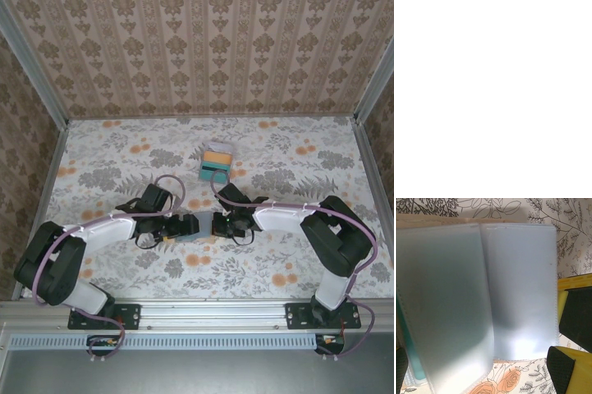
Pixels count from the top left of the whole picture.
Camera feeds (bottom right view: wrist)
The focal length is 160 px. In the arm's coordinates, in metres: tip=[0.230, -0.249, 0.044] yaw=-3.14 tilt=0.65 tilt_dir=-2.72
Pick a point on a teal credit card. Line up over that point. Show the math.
Teal credit card: pixel (414, 358)
Spot straight below the gripper: (468, 347)
Offset right in the image ≈ -0.030 m
Offset up in the image ≈ -0.003 m
Image right, in the arm's axes = (cos(yaw), sin(yaw)) = (cos(-3.14), sin(-3.14)) = (-1.000, -0.002)
Image up, in the arm's axes = (-sin(yaw), cos(yaw)) = (0.002, -1.000)
Move = offset right * image right + offset up * image up = -0.030 * (-1.000, -0.002) + (-0.003) * (0.002, -1.000) = (0.030, 0.003) m
Goal = tip + move = (0.230, -0.249) + (0.030, 0.003) = (0.260, -0.246) m
Length of the move = sqrt(0.030^2 + 0.003^2) = 0.030 m
Lined up already (within 0.02 m)? 0.030 >= 0.02, so no
